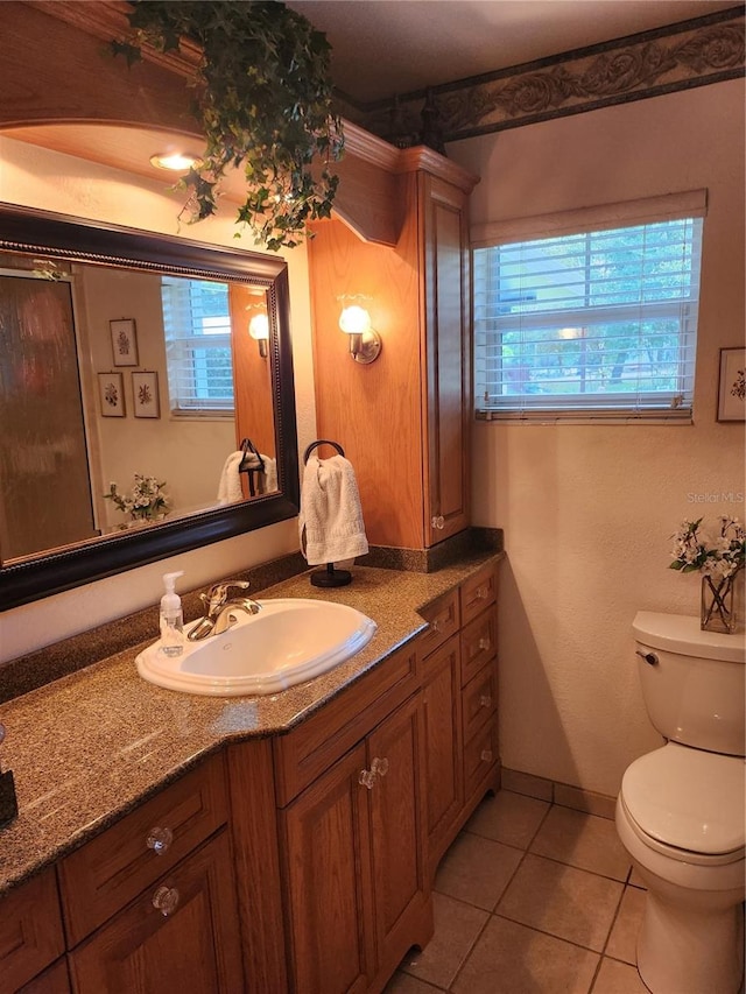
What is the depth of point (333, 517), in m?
2.14
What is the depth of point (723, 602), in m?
2.15
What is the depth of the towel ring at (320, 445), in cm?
222.2
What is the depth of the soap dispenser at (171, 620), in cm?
165.3
